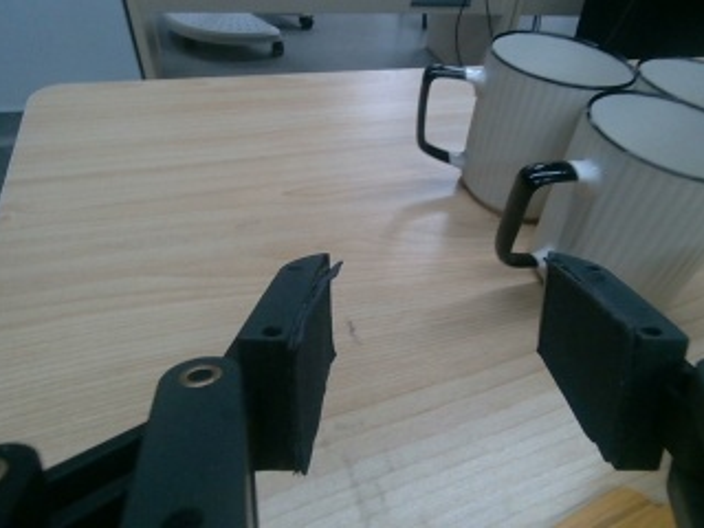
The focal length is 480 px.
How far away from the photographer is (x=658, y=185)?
0.629 feet

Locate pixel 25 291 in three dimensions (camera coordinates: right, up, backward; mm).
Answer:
(-159, -13, -245)

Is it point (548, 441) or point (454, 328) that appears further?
point (454, 328)

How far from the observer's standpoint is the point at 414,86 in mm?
449

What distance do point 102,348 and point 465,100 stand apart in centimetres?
36.3

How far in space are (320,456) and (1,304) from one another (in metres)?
0.170

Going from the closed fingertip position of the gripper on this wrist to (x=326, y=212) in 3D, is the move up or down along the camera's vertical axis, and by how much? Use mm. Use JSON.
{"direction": "up", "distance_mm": 40}

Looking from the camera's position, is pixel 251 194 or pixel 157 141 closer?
pixel 251 194

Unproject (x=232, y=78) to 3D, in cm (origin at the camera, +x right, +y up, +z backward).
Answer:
(-10.6, 16.5, -43.3)

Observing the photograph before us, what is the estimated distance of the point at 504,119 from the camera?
0.273 metres

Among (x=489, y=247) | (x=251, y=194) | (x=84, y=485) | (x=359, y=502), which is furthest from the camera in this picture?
(x=251, y=194)

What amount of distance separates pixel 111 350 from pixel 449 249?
18.6 centimetres

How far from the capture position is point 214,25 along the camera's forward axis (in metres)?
1.808

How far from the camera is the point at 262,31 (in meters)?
1.822

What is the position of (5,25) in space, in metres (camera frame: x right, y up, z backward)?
(-0.823, 0.570, -1.200)

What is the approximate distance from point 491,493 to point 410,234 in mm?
157

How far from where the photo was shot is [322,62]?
1870mm

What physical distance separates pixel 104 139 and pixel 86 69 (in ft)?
3.897

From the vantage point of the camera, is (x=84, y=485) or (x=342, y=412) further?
(x=342, y=412)

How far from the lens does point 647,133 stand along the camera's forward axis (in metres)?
0.250

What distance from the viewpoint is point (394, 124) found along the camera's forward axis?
0.395 meters

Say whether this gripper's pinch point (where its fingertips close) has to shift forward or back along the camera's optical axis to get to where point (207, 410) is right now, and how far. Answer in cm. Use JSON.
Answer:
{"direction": "back", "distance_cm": 4.9}

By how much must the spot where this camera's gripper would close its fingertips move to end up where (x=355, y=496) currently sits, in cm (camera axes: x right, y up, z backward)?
(-1.7, -8.1, -7.0)

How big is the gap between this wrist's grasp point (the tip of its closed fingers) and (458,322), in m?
0.142

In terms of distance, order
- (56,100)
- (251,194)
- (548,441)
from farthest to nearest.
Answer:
(56,100) → (251,194) → (548,441)

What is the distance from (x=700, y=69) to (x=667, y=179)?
6.58 inches

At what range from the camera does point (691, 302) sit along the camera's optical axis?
26.7 cm
